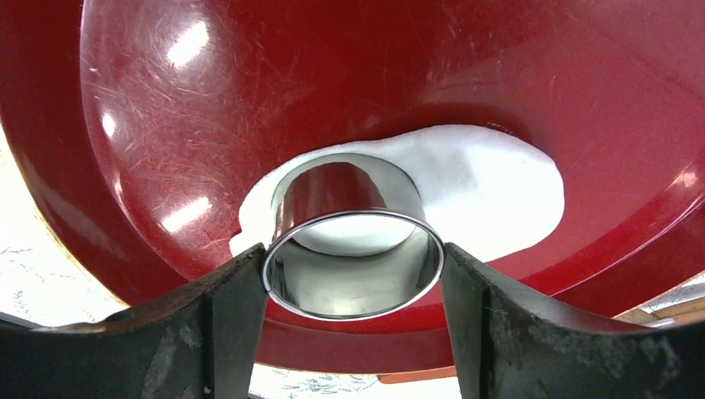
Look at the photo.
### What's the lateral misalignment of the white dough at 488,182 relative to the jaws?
5 cm right

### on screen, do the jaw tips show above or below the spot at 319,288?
above

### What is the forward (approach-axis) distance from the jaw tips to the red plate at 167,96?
2 cm

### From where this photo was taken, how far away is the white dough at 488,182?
14 cm

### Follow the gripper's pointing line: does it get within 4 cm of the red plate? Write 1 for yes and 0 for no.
0

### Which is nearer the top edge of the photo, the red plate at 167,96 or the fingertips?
the red plate at 167,96

